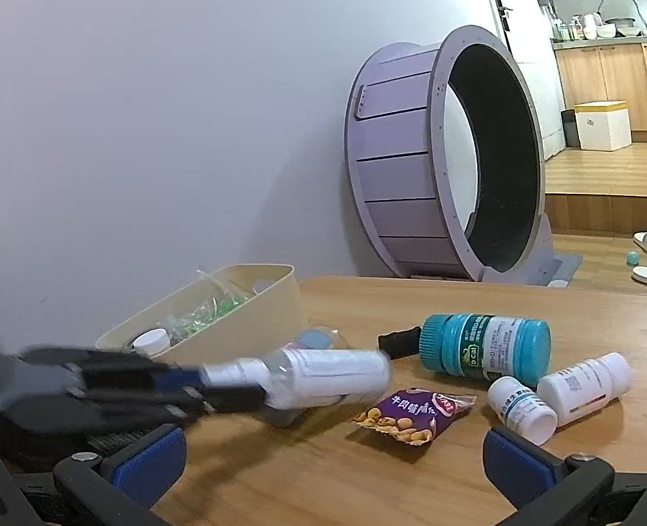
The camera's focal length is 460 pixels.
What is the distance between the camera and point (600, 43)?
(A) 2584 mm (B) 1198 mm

(A)

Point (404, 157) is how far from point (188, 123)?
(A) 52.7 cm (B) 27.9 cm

(A)

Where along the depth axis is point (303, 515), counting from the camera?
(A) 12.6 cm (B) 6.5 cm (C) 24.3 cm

(C)

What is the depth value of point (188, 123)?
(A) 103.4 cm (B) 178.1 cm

(A)

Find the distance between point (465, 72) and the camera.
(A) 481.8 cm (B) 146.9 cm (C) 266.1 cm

(B)

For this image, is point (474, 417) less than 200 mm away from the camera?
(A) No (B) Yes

(A)

